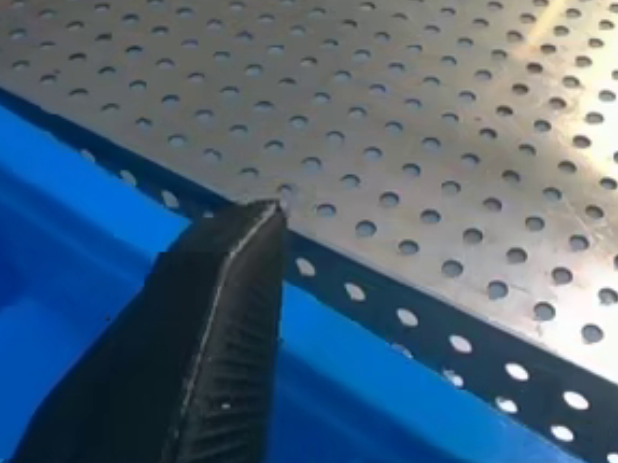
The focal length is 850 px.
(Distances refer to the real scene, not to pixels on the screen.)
Question: Checking: how far is pixel (412, 315) from pixel (268, 317)? Tell me briefly.
Answer: approx 11.7 cm

Question: Need depth of pixel (479, 324) from the camera. Answer in a sentence.
Answer: Its depth is about 19.7 cm.

Question: Is it pixel (418, 431) or pixel (319, 153) that's closer to the camera? Answer in a sentence.
Answer: Pixel (418, 431) sits closer.

Question: Could you estimate how much farther pixel (576, 123) is from the camera than pixel (268, 317)? Tell me briefly.
Answer: About 18.8 cm.

Question: Depth of pixel (412, 315) from the viewer? Tell me briefly.
Answer: 21.0 cm.

Question: Depth of pixel (41, 145) from the viewer? Answer in a sentence.
Answer: The depth is 20.5 cm.

